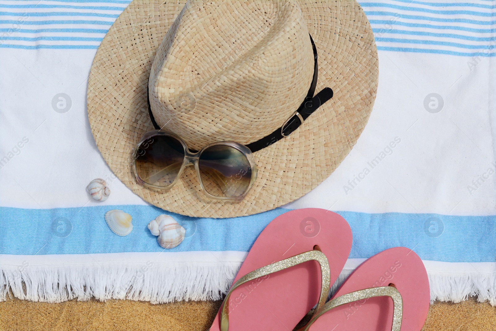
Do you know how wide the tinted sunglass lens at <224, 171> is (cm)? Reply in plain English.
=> About 6.0 cm.
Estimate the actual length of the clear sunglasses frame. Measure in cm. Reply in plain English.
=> Best guess, 14.4 cm.
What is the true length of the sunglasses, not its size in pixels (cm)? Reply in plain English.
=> Maybe 14.3 cm.
